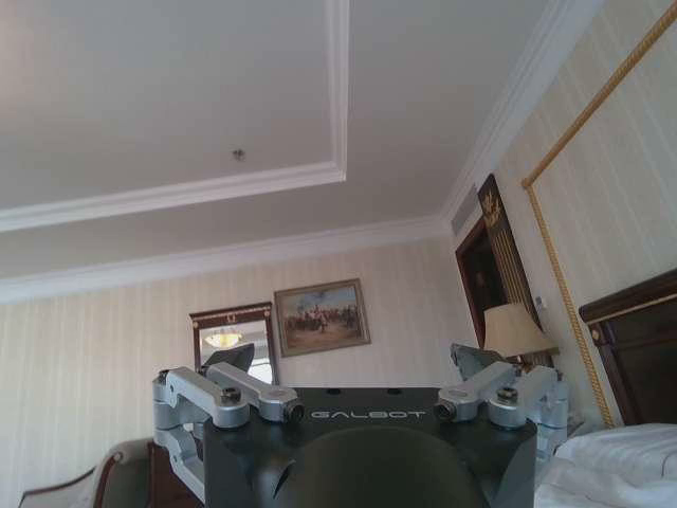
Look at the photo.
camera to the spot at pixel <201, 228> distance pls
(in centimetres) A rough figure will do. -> 346 centimetres.
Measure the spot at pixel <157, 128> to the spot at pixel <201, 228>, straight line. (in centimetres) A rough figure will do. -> approx 116 centimetres
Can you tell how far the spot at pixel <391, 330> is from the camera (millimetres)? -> Roughly 3683 millimetres.
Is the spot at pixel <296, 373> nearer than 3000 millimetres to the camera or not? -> no
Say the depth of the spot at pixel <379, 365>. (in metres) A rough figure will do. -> 3.58 metres, roughly.
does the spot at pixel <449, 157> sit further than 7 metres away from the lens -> no
